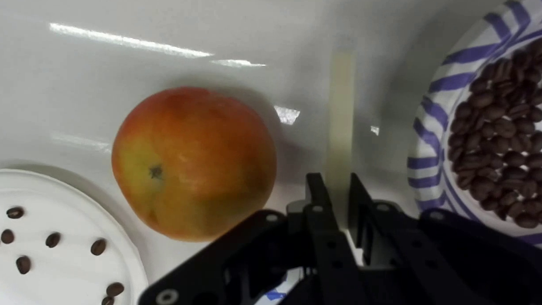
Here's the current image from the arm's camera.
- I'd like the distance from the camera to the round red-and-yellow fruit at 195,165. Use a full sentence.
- The picture puts the round red-and-yellow fruit at 195,165 at a depth of 13.3 centimetres.
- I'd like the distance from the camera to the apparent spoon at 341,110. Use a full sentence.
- The picture puts the apparent spoon at 341,110 at a depth of 15.4 centimetres.
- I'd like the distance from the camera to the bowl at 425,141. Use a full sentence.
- The picture puts the bowl at 425,141 at a depth of 13.9 centimetres.
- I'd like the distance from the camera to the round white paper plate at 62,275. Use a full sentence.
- The picture puts the round white paper plate at 62,275 at a depth of 23.5 centimetres.
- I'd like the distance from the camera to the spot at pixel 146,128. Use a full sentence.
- The picture puts the spot at pixel 146,128 at a depth of 14.0 centimetres.
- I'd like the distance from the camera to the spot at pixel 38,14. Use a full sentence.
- The picture puts the spot at pixel 38,14 at a depth of 18.8 centimetres.
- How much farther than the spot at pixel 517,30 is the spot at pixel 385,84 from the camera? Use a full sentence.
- The additional distance from the camera to the spot at pixel 385,84, beyond the spot at pixel 517,30, is 4.7 centimetres.
